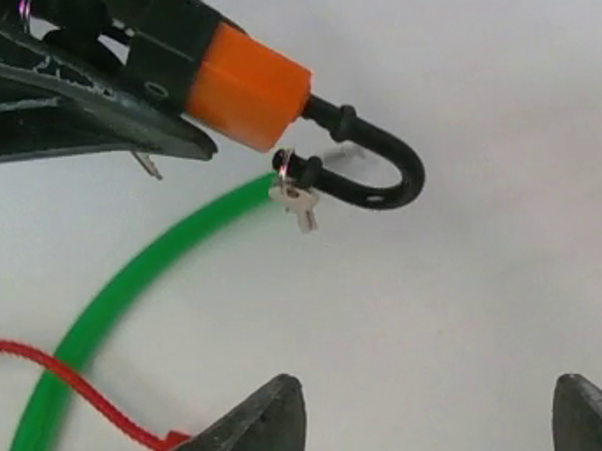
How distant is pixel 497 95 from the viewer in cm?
40.1

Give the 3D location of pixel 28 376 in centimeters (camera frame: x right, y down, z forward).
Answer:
(-11.1, 6.3, 33.0)

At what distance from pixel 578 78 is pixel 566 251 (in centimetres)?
11.7

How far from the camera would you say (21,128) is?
9.31 inches

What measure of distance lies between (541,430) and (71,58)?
214 mm

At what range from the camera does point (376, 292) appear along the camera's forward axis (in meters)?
0.336

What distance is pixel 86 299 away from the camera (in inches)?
13.77

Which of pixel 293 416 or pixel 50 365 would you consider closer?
pixel 293 416

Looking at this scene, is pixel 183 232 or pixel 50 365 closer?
pixel 50 365

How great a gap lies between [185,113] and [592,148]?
245mm

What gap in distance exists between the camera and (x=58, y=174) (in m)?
0.396

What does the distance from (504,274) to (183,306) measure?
5.64 inches

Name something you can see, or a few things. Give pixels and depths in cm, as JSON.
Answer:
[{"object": "orange padlock", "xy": [248, 81], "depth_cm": 19.2}]

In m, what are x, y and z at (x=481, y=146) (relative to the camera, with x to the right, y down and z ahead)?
(0.093, -0.040, 0.381)

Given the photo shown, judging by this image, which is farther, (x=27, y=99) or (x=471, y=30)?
(x=471, y=30)

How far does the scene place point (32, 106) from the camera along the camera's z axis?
8.52 inches

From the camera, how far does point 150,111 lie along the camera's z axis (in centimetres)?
20.5

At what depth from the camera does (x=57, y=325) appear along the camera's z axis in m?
0.343
